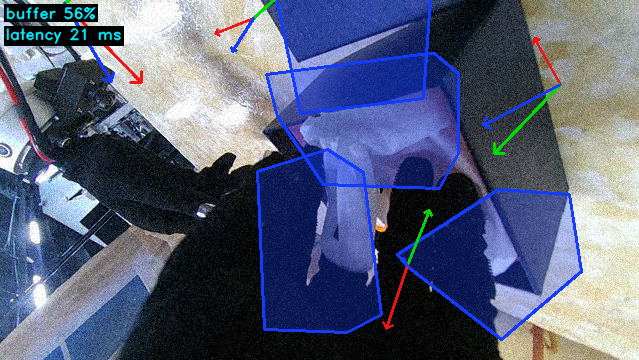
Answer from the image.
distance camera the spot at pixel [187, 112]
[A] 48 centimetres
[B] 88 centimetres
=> A
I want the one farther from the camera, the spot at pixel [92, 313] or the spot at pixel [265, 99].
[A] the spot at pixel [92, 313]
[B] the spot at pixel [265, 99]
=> A
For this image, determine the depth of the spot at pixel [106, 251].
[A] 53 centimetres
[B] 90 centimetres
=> B
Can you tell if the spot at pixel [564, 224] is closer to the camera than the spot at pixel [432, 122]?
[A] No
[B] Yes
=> A
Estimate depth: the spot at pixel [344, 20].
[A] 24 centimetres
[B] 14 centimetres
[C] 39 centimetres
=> B
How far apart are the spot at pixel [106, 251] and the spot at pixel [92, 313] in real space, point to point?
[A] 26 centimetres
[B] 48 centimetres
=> A
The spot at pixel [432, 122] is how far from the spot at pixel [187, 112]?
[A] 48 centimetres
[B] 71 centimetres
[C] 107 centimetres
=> A
